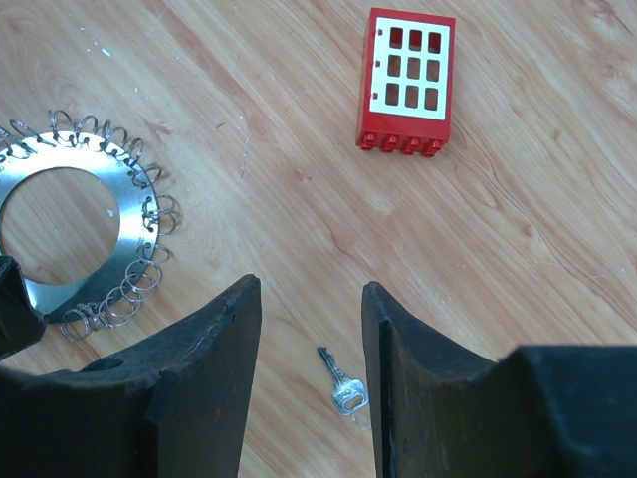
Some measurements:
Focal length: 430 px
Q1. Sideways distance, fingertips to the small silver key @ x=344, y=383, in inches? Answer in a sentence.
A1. The sideways correction needed to align the end effector with the small silver key @ x=344, y=383 is 0.7 inches to the right.

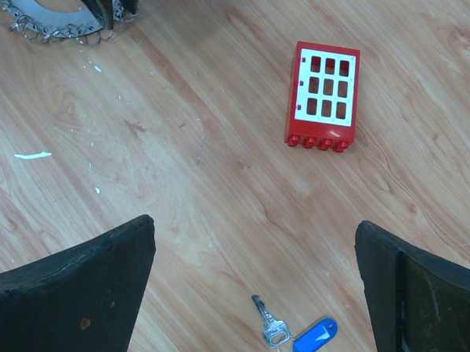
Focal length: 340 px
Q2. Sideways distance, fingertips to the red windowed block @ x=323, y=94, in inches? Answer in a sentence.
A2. The sideways correction needed to align the end effector with the red windowed block @ x=323, y=94 is 2.3 inches to the right.

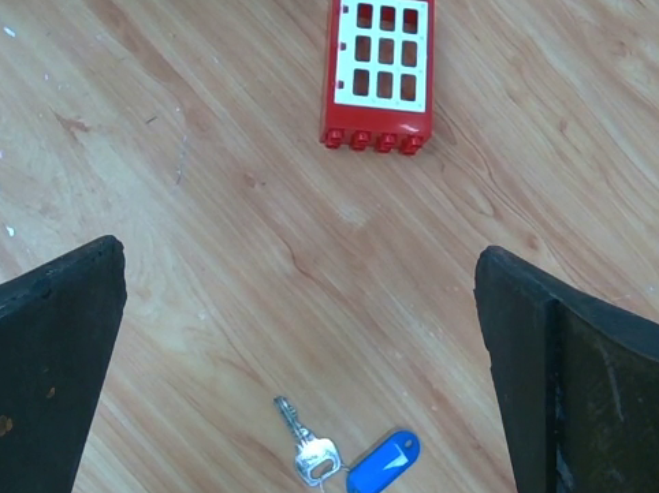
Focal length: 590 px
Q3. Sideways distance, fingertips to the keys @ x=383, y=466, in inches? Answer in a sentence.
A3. The sideways correction needed to align the end effector with the keys @ x=383, y=466 is 1.6 inches to the right.

